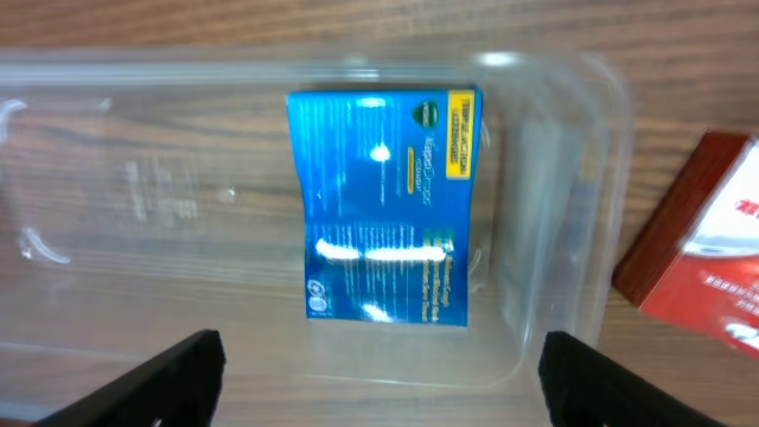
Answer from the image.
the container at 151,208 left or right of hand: left
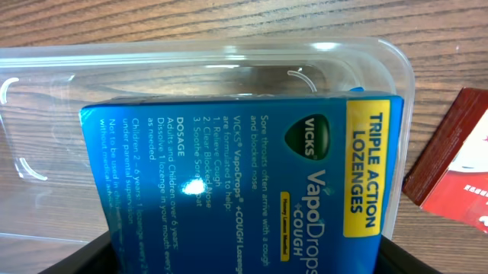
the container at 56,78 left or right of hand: left
